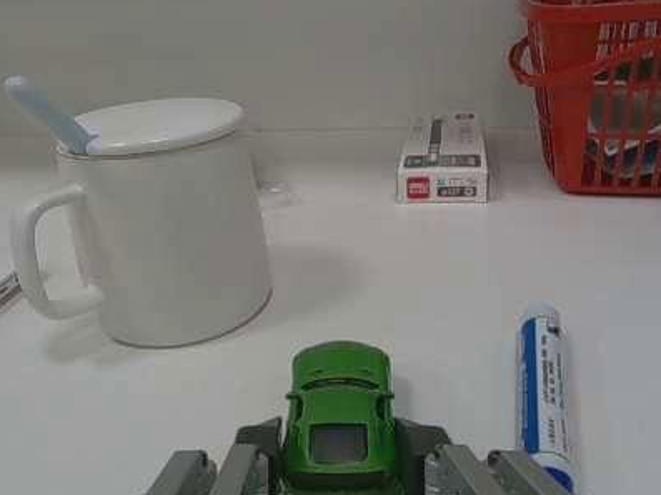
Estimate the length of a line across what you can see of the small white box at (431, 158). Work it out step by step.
Actual size: about 5.9 cm
Edges: (397, 159), (487, 157)
Size in pixels = sqrt((487 - 397)^2 + (159 - 157)^2) = 90 px
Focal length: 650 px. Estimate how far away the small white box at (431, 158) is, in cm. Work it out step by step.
Depth = focal length * actual size / size in pixels = 650 * 5.9 / 90 = 42.6 cm
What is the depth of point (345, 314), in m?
0.313
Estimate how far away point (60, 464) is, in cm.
23.8
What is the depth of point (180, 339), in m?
0.296
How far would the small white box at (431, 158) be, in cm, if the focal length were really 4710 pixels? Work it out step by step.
Depth = focal length * actual size / size in pixels = 4710 * 5.9 / 90 = 308.8 cm
